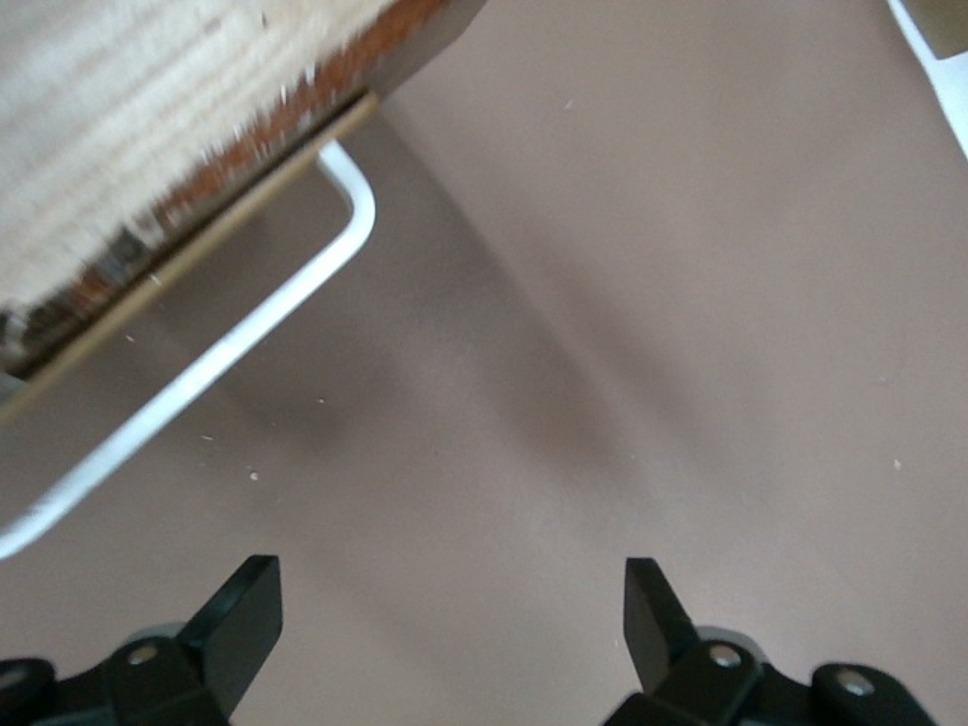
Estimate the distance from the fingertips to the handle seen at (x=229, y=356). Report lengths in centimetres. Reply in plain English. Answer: Distance from the fingertips to the handle seen at (x=229, y=356): 21.0 cm.
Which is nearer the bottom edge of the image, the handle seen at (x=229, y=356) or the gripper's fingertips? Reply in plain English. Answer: The gripper's fingertips are nearer the bottom of the image than the handle seen at (x=229, y=356).
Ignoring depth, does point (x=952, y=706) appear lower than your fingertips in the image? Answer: Yes.
